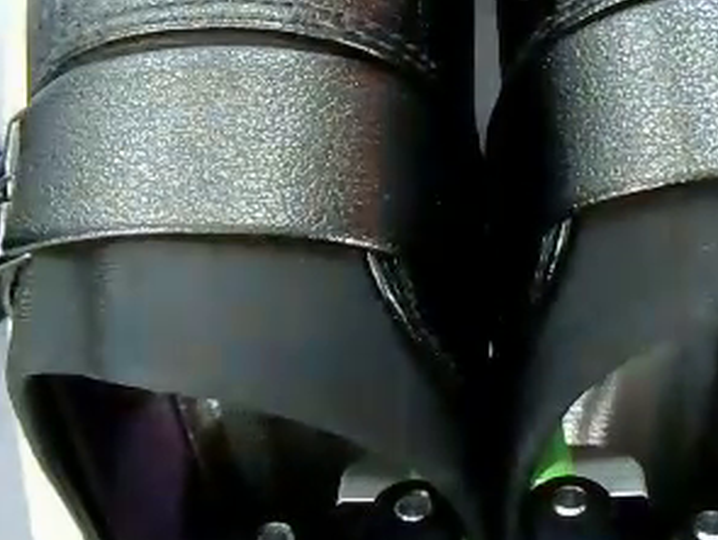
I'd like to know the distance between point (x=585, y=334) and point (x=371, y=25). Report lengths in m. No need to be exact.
0.05 m
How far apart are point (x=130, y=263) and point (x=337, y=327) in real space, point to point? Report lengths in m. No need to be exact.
0.03 m
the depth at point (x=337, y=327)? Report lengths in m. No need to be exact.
0.11 m
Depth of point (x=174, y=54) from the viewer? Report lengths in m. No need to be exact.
0.11 m
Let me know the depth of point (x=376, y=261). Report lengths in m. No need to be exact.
0.11 m
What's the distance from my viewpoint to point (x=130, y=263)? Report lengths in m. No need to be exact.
0.11 m
